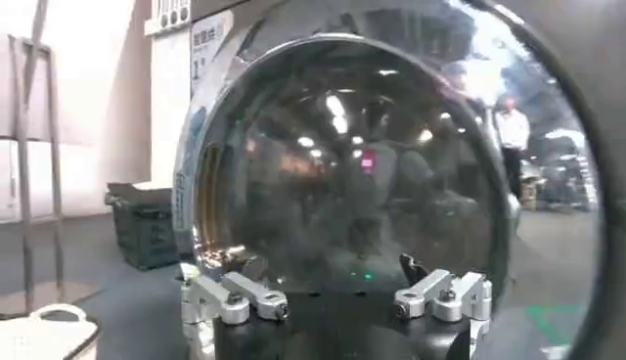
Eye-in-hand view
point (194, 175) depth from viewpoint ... 48 cm
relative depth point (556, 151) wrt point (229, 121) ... -20 cm
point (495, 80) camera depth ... 30 cm
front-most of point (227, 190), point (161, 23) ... point (227, 190)
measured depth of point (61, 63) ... 134 cm
